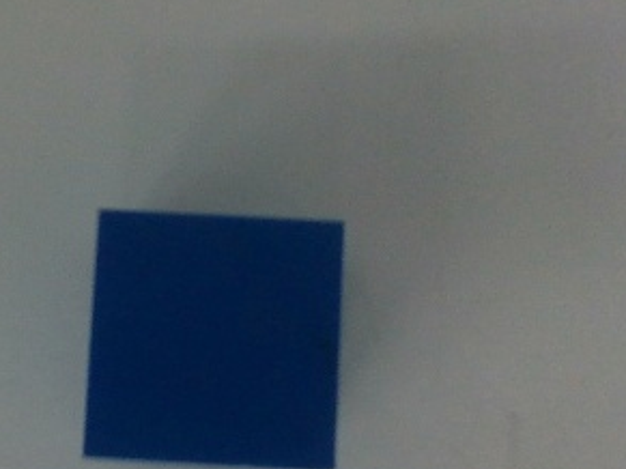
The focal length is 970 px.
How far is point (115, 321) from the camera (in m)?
0.189
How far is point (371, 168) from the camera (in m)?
0.238
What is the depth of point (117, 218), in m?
0.190
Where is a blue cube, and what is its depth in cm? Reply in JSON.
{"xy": [214, 338], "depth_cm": 18.7}
